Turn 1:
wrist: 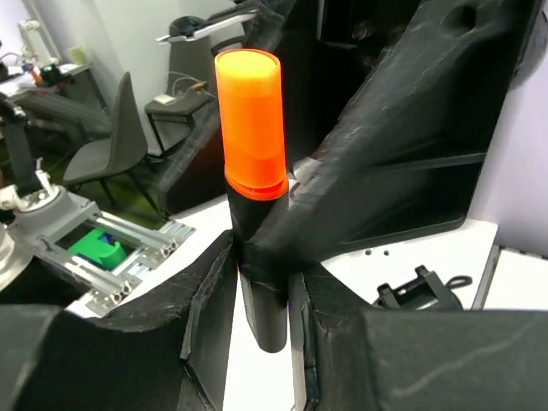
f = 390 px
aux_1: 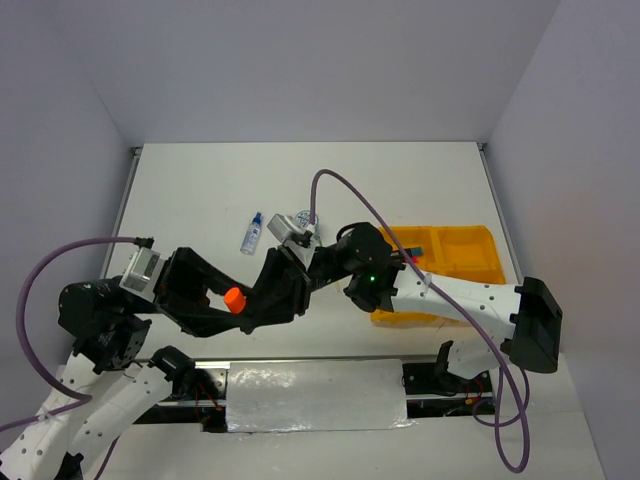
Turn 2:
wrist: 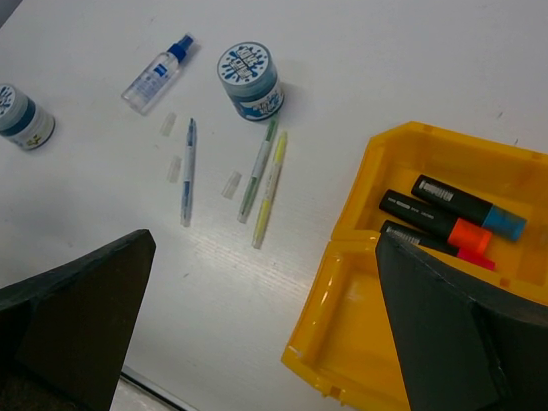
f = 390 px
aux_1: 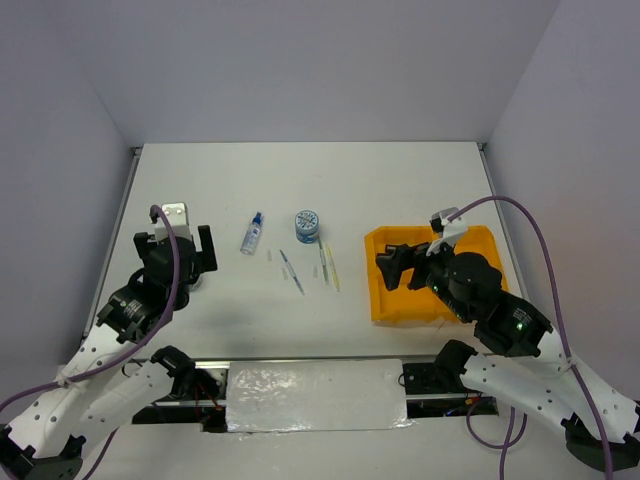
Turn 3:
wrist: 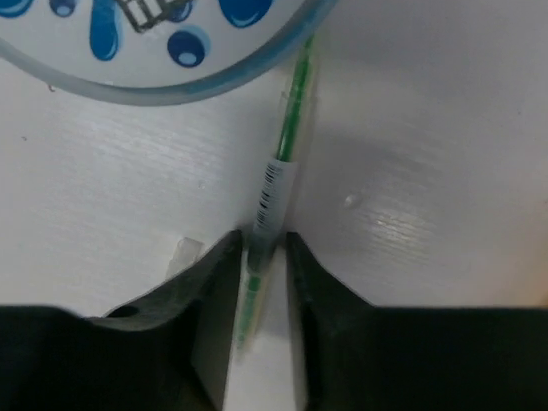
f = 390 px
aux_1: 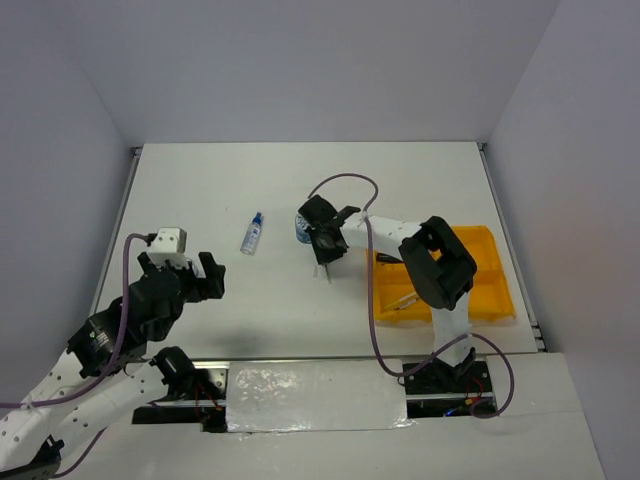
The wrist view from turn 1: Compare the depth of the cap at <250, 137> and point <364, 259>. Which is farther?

point <364, 259>

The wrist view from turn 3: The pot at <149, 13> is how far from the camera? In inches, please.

2.0

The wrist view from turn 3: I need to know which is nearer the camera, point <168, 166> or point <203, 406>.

point <203, 406>

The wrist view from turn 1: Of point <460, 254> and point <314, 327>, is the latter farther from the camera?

No.

